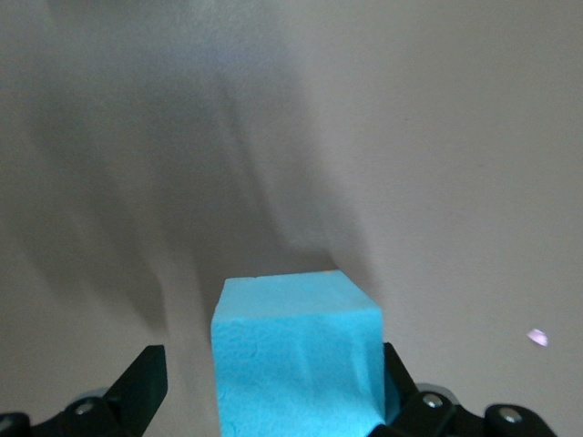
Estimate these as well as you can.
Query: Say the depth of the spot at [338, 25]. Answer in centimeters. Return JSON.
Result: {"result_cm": 16.9}
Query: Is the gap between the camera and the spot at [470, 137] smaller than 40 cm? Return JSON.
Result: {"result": true}
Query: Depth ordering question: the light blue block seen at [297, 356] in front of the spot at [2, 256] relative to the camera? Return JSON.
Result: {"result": true}
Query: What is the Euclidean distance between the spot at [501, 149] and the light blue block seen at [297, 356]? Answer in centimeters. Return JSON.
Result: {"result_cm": 15.0}
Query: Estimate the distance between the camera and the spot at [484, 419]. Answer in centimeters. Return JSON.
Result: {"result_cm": 10.0}
